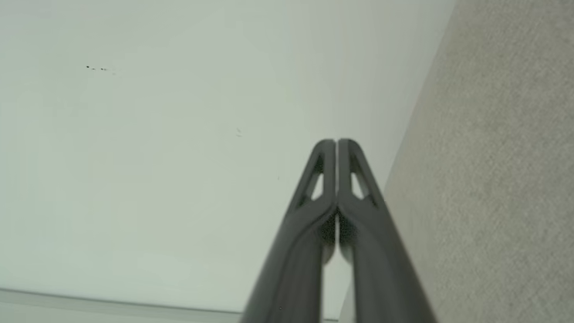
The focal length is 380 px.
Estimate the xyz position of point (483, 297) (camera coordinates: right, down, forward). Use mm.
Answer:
(124, 87, 232)

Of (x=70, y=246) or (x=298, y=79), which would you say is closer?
(x=298, y=79)

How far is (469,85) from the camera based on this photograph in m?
0.287

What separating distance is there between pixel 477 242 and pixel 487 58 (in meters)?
0.134

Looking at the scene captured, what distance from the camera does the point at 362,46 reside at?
0.594m

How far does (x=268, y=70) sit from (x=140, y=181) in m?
0.338

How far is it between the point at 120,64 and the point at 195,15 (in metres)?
0.158

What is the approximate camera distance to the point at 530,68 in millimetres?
206

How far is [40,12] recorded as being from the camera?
1.963ft

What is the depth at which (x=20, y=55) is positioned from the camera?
631 millimetres

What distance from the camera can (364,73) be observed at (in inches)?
24.50

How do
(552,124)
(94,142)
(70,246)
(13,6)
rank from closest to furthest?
(552,124), (13,6), (94,142), (70,246)

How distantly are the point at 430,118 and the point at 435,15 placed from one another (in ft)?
0.898

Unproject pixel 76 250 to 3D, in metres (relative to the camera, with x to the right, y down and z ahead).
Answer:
(-0.461, 0.194, 0.902)

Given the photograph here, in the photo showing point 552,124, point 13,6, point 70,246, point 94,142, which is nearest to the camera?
point 552,124

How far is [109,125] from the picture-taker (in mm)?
698

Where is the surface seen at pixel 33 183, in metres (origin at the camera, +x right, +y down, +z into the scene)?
(-0.498, 0.040, 0.801)

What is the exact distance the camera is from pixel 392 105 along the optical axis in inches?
25.63

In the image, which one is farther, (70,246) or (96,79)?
(70,246)

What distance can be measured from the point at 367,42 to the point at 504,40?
14.45 inches

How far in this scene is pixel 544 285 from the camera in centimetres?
18.1

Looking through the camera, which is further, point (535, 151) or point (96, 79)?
point (96, 79)

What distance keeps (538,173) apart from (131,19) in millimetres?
607
